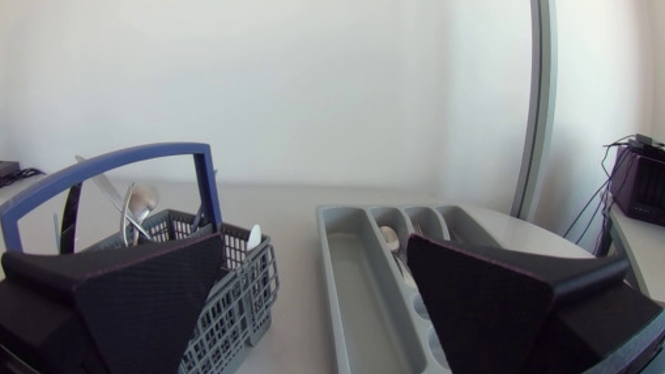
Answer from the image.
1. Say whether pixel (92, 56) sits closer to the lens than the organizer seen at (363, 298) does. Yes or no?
No
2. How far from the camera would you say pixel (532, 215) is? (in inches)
That's 24.4 inches.
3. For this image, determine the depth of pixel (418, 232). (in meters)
Approximately 0.526 meters.
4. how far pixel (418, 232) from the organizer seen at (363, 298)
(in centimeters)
Around 20.2 centimeters.
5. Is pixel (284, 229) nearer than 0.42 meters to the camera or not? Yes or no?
No
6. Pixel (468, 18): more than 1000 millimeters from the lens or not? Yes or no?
No
